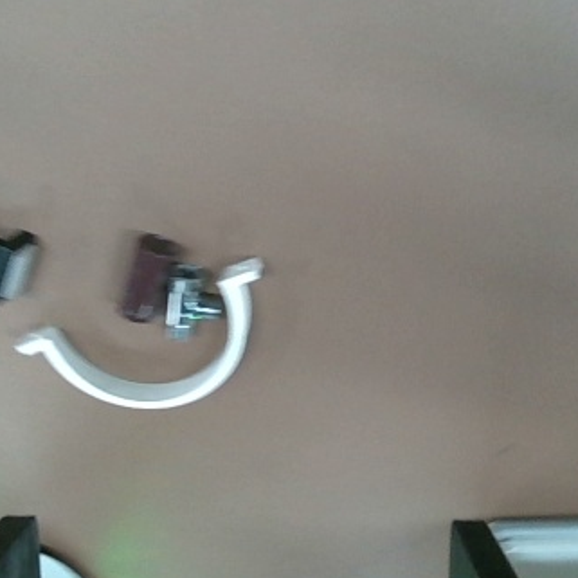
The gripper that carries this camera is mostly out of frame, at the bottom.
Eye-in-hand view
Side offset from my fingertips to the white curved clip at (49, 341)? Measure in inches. 6.9 inches left
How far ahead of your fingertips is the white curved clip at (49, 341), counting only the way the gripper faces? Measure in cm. 37.7 centimeters
